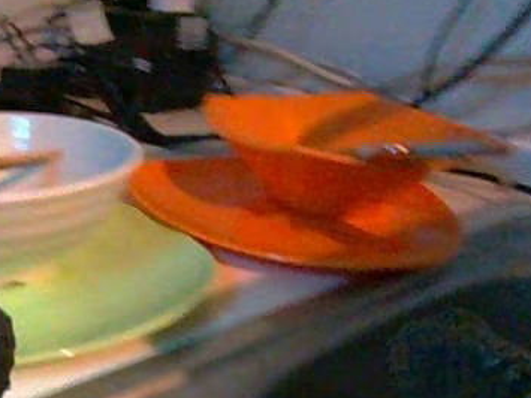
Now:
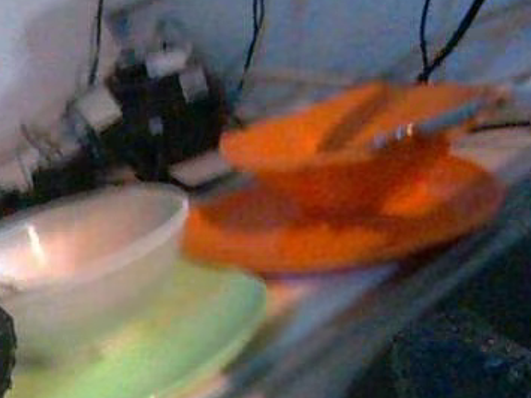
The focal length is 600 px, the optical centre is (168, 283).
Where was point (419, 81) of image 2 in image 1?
[413, 105]
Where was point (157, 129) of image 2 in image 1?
[143, 66]
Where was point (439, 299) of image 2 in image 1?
[376, 325]
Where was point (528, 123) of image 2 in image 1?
[496, 179]
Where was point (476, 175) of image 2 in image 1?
[440, 214]
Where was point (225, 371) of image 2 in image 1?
[151, 337]
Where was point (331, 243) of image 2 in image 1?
[287, 237]
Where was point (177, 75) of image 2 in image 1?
[178, 17]
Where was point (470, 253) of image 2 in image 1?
[416, 288]
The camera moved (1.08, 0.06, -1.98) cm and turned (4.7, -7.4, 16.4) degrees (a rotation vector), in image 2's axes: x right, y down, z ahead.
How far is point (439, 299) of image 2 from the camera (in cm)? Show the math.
In image 1: (376, 325)
Lens distortion: small
With the camera's turn undone = (376, 325) rotated by (-4.7, 7.4, -16.4) degrees = (479, 302)
Parallax in x = 479 - 439 = 40 px
Pixels from centre = 479 - 168 = 311 px
Depth = (focal length * move right - pixels from centre * move ahead) / parallax = (600 * 1.08 - 311 * (-1.98)) / 40 = (648 - (-615.78)) / 40 = 1263.78 / 40 = 31.6 cm
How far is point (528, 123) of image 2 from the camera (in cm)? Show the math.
In image 1: (496, 179)
Lens distortion: small
With the camera's turn undone = (496, 179) rotated by (-4.7, 7.4, -16.4) degrees = (557, 117)
Parallax in x = 557 - 528 = 29 px
Pixels from centre = 557 - 168 = 389 px
Depth = (focal length * move right - pixels from centre * move ahead) / parallax = (600 * 1.08 - 389 * (-1.98)) / 29 = (648 - (-770.22)) / 29 = 1418.22 / 29 = 48.9 cm
